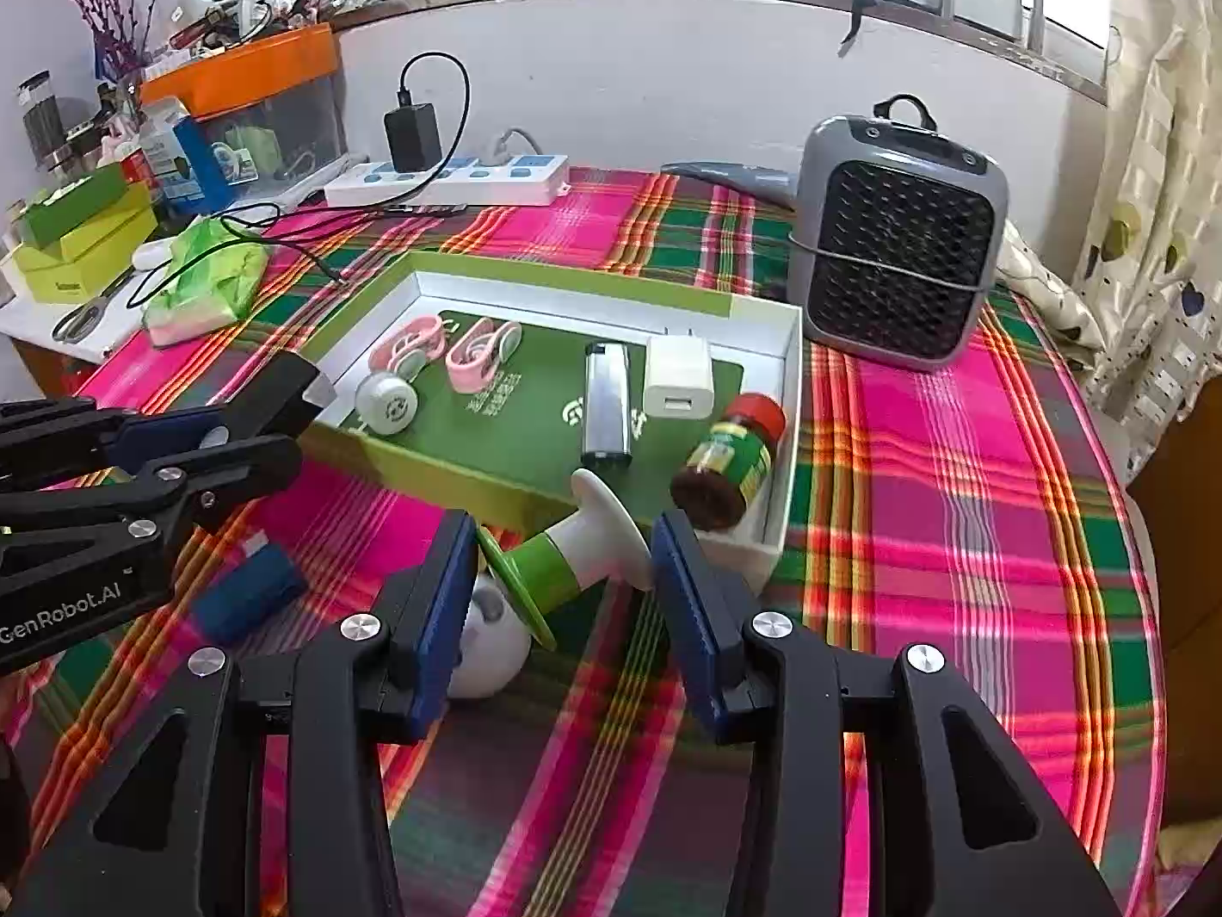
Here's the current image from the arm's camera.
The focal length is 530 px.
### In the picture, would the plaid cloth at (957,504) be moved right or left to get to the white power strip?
left

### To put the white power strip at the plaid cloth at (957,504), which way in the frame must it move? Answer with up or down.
down

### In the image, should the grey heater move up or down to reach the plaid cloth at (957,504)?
down

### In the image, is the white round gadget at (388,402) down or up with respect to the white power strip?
down

